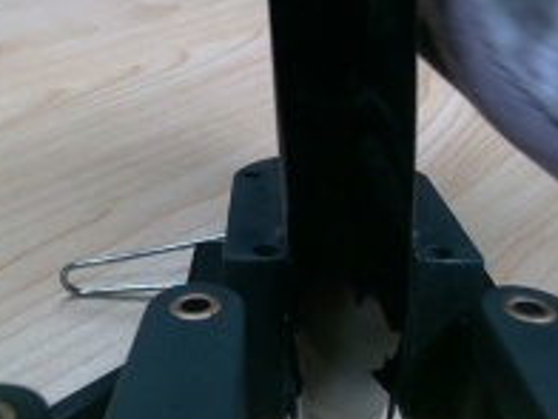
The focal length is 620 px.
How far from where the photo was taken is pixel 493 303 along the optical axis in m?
0.075

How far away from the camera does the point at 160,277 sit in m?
0.213

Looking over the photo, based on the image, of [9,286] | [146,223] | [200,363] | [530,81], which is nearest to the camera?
[200,363]

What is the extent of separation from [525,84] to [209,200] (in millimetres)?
168

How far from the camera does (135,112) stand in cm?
29.7

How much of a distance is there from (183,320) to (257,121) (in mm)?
240

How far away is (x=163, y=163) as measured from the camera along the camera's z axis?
0.871ft

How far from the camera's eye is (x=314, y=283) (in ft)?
0.244

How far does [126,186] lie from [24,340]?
0.272 ft

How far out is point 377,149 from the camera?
0.065 m

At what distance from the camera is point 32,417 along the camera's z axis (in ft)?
0.196

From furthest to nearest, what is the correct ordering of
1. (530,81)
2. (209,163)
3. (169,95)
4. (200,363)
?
(169,95) > (209,163) > (530,81) > (200,363)

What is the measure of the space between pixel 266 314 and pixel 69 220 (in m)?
0.166

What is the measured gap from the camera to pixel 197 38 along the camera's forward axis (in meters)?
0.376

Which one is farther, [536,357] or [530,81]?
[530,81]

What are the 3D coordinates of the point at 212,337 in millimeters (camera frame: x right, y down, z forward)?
(-7, 14, 69)

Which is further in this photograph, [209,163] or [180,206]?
[209,163]

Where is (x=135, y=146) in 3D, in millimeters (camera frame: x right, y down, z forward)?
(-64, -28, 273)

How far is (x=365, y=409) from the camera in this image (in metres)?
0.087

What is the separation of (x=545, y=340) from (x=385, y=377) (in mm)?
22

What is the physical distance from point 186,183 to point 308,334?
18.4cm

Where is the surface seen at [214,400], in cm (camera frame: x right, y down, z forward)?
(-0.6, 1.8, 6.0)

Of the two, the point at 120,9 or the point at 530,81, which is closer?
the point at 530,81
